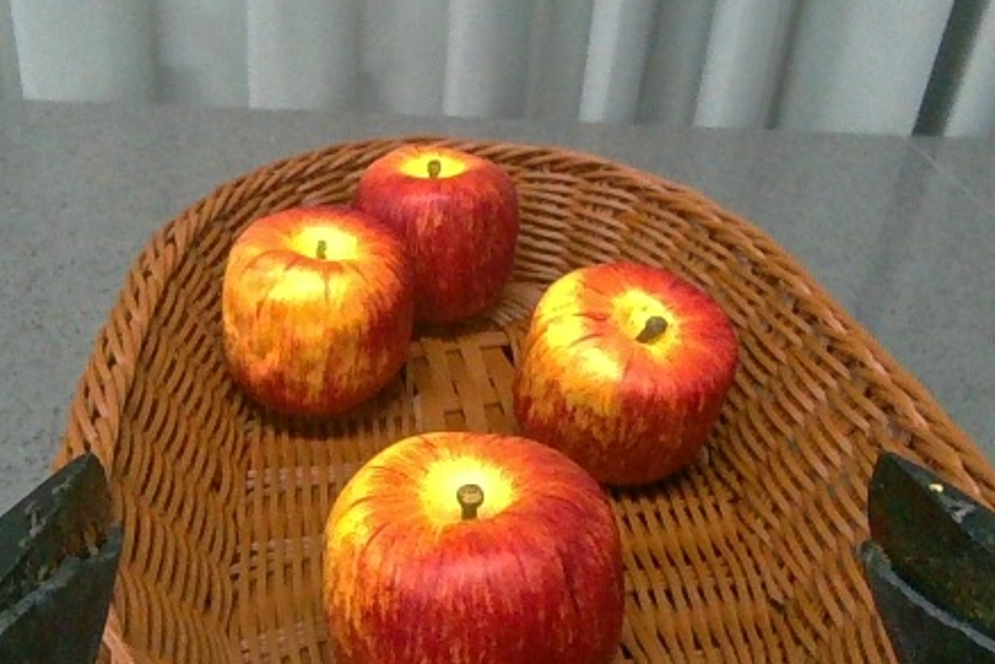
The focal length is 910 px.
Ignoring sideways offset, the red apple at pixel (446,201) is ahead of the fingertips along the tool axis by 24 centimeters.
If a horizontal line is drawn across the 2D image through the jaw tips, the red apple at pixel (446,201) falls above it.
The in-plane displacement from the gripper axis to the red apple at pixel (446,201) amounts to 1 centimeter to the right and 8 centimeters down.
